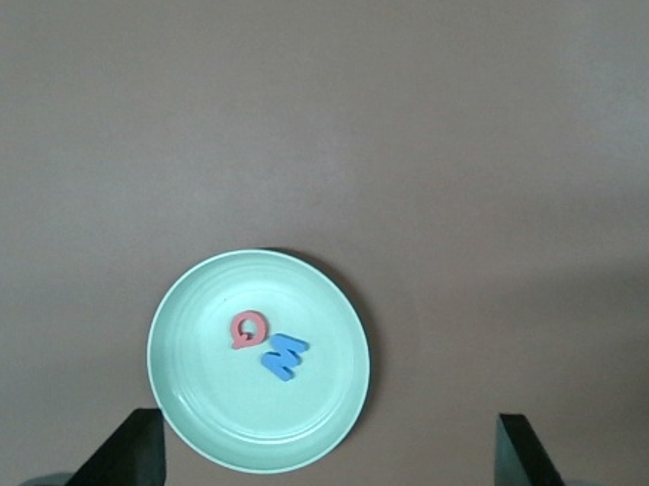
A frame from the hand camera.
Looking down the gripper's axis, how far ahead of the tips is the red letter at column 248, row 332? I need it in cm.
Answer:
approx. 34.0 cm
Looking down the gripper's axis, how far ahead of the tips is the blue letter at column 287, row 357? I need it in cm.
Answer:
approx. 33.2 cm
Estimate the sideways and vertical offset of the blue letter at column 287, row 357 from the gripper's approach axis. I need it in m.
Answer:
left 0.061 m; down 0.081 m
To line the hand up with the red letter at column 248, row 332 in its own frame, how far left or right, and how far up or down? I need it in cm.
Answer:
left 9.7 cm; down 6.1 cm
